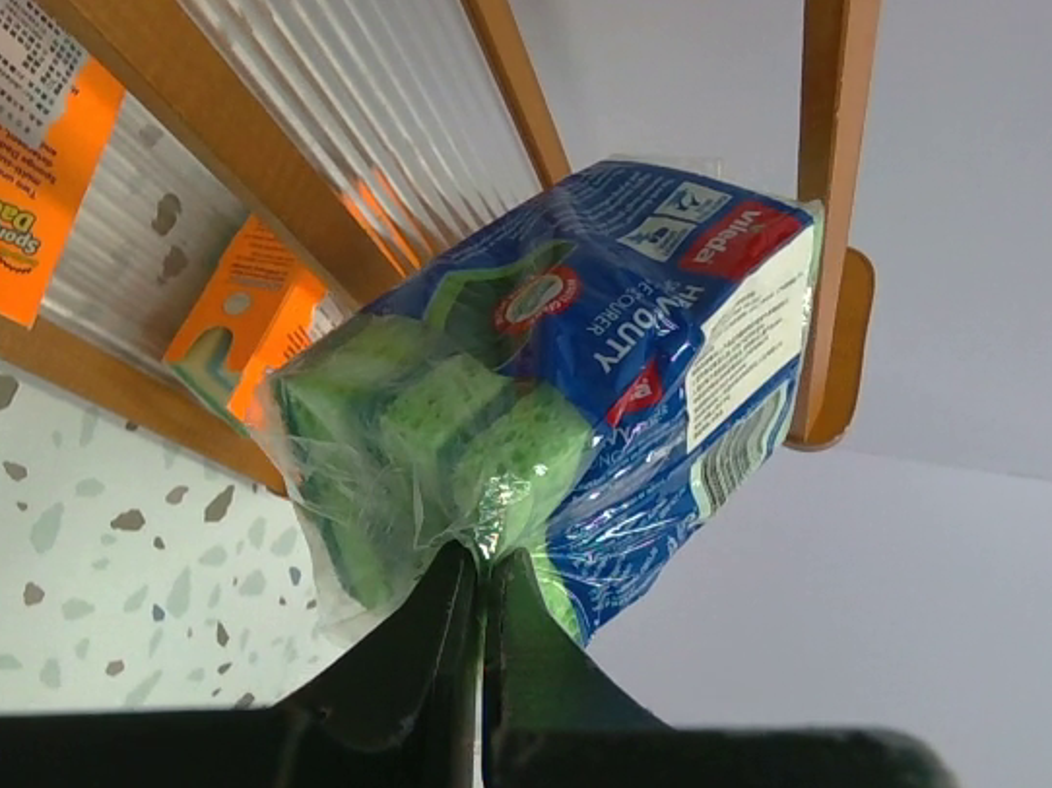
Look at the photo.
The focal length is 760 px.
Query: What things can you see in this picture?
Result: Packaged sponges, orange packages, a wooden rack, a speckled surface
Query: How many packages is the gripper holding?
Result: Just one
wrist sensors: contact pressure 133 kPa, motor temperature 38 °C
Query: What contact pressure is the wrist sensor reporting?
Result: The contact pressure is reported as 133 kPa.
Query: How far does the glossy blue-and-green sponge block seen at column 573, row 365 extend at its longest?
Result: 131 mm or so.
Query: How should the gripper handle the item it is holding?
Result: Keep a gentle but firm hold, since the plastic wrapping is slippery and the contents are soft.
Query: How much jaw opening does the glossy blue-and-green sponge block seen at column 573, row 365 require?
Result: 86 mm wide.
